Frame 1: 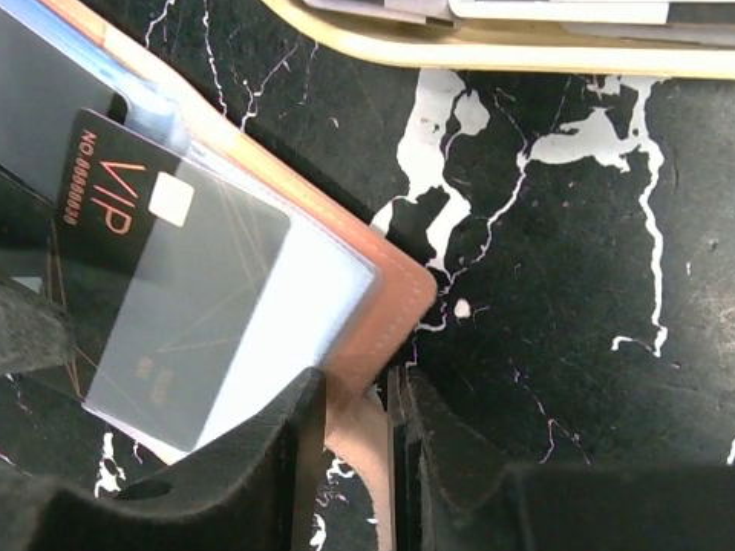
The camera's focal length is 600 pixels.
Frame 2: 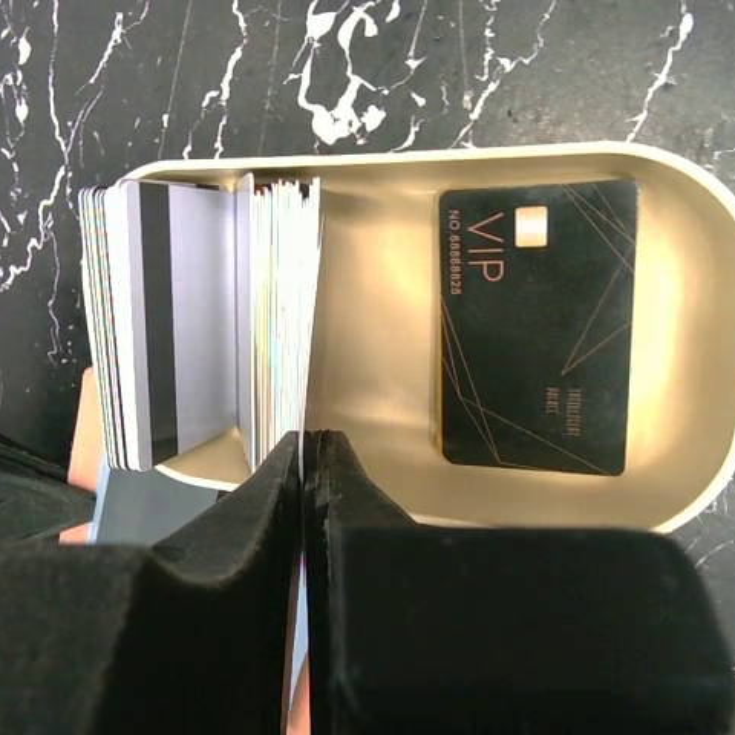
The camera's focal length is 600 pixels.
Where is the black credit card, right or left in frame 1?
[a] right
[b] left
[b]
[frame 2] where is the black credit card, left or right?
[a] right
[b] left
[a]
